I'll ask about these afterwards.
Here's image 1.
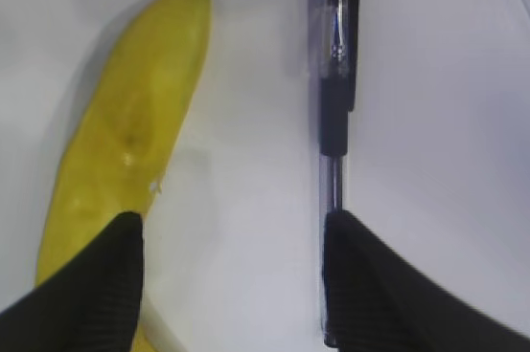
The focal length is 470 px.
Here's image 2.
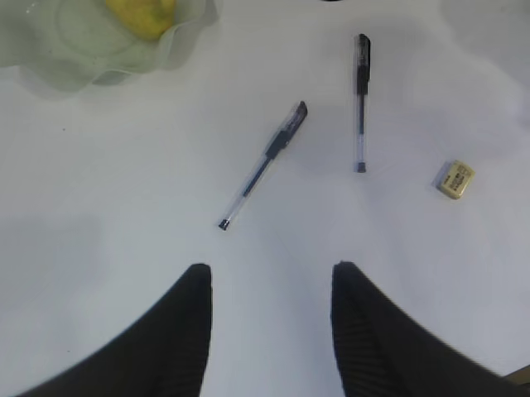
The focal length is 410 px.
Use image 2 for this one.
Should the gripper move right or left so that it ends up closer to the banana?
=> Left
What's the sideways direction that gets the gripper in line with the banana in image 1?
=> Left
